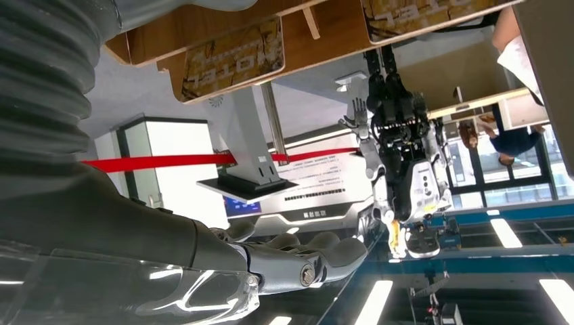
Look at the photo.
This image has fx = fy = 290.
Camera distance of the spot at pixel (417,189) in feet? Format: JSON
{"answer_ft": 6.2}
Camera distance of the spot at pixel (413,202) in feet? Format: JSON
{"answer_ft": 6.2}
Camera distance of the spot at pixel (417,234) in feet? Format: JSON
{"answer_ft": 6.6}
